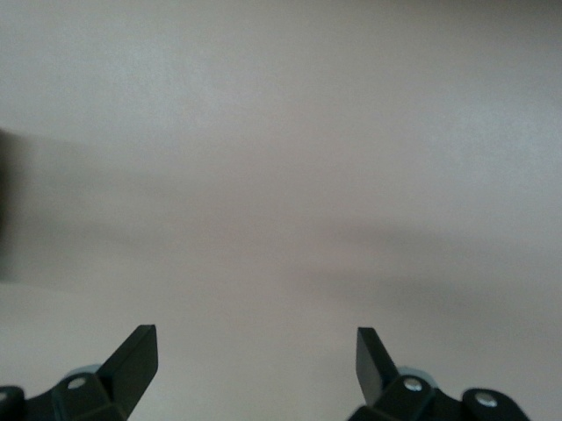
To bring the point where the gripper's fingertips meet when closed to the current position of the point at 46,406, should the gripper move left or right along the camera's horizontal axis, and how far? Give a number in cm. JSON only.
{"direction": "left", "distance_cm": 6.1}

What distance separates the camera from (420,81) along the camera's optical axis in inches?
19.28

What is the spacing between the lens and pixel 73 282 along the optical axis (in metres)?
0.57

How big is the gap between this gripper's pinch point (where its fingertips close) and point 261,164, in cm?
38.1

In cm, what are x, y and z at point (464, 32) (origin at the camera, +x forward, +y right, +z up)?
(47.6, 25.6, 25.4)

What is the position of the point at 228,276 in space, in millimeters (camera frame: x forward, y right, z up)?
(555, -89, -106)

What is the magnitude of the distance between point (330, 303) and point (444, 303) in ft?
0.61

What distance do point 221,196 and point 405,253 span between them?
0.995ft

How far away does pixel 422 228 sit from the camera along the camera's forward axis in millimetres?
530

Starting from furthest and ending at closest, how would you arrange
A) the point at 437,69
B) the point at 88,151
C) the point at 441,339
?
the point at 441,339 > the point at 88,151 > the point at 437,69

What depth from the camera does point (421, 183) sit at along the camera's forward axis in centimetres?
51.7

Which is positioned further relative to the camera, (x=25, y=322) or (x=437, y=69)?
(x=25, y=322)

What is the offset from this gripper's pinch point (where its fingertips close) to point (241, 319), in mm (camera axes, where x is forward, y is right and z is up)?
(405, -60, -121)

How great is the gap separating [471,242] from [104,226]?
58.5 centimetres

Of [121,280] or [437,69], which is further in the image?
[121,280]

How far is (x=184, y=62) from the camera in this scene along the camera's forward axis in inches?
19.53

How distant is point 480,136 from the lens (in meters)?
0.50

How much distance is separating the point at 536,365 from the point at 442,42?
0.55m

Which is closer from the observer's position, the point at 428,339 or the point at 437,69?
the point at 437,69

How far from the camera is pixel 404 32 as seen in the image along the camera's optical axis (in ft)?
1.57

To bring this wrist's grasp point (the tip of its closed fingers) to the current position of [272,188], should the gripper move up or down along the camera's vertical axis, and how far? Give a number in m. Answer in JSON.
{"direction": "up", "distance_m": 0.096}

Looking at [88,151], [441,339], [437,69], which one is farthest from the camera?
[441,339]

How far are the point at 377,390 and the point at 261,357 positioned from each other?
503 mm

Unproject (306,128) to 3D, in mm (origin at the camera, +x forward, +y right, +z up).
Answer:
(508, 34, 125)

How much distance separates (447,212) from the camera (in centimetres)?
52.4

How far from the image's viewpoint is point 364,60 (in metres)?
0.49

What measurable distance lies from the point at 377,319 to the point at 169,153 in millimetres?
428
